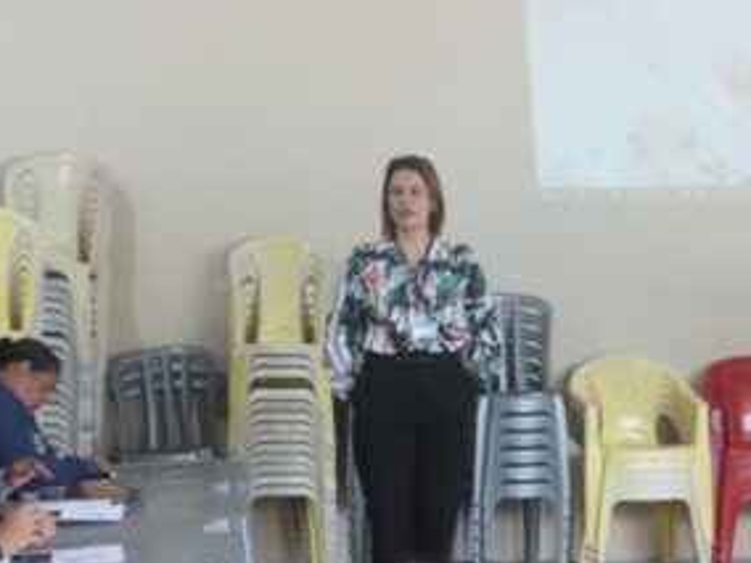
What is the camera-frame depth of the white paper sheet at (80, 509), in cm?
385.0
